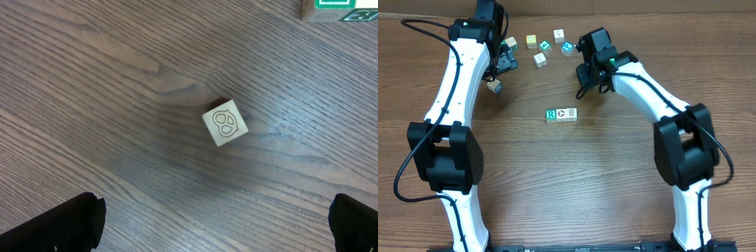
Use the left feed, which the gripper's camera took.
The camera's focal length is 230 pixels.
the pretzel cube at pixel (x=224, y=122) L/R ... right
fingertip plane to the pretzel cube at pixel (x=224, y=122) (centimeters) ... 10.2
